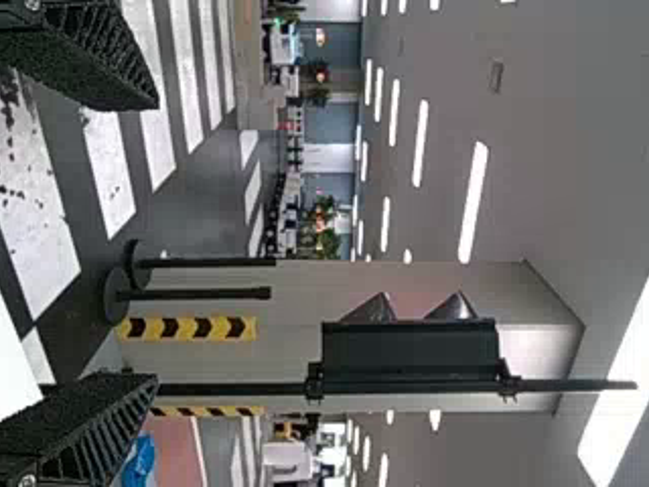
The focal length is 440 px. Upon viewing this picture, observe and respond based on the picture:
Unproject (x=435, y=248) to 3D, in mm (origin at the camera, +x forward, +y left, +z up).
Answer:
(5621, -1411, -65)

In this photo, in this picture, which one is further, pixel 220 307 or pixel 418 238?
pixel 418 238

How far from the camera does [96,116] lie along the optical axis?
7.454ft

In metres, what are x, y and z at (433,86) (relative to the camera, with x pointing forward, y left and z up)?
(5.792, -1.435, 2.083)

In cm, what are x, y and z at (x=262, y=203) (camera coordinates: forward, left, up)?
(899.8, 126.2, 80.9)

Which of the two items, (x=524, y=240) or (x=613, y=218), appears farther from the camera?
(x=524, y=240)

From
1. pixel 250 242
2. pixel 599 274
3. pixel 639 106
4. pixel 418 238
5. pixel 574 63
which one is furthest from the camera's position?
pixel 250 242

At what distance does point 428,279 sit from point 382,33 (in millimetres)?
8366

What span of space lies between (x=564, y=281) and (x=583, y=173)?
26.40 inches

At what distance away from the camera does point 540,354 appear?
8.519 ft

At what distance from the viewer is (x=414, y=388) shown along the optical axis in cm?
173.0

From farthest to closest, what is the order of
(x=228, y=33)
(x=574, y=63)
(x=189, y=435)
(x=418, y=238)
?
(x=418, y=238) → (x=228, y=33) → (x=189, y=435) → (x=574, y=63)

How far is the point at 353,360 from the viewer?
1.76 m

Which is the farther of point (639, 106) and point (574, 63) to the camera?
point (574, 63)

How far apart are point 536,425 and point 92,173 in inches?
125.02

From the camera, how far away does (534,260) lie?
3.11m

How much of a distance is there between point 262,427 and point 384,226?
4.85m

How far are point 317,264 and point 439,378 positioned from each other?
1534 millimetres

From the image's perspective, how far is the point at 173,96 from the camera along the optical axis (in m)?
3.45

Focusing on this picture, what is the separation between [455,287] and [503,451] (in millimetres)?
1574

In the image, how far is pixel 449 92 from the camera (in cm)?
512.2

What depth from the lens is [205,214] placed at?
14.940 ft

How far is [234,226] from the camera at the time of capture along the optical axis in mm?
6068
